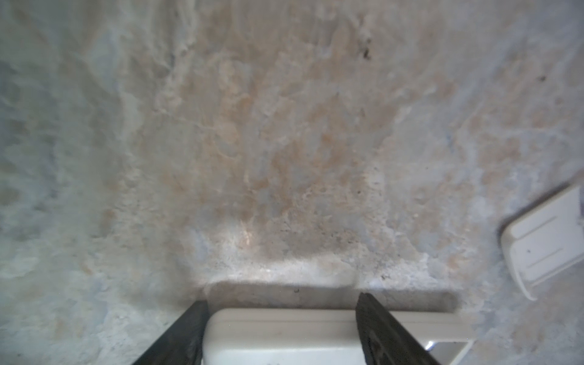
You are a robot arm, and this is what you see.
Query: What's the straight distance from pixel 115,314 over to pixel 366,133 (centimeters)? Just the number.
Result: 12.8
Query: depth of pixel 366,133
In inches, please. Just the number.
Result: 2.7
